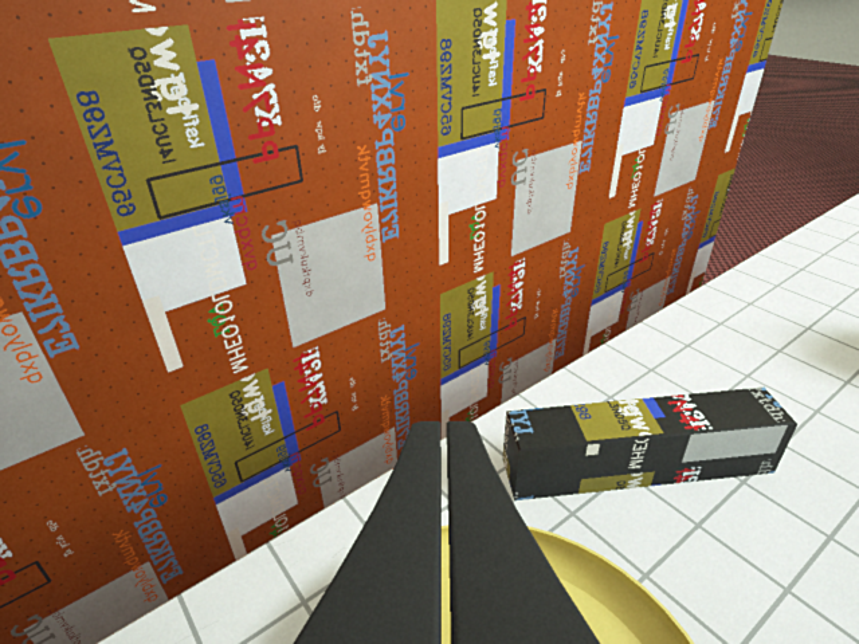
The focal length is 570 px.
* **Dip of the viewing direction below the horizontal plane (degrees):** 34
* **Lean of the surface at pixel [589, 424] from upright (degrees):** 90
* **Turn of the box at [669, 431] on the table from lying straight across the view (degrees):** 6
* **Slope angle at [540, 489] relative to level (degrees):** 90
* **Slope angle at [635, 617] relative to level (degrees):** 26
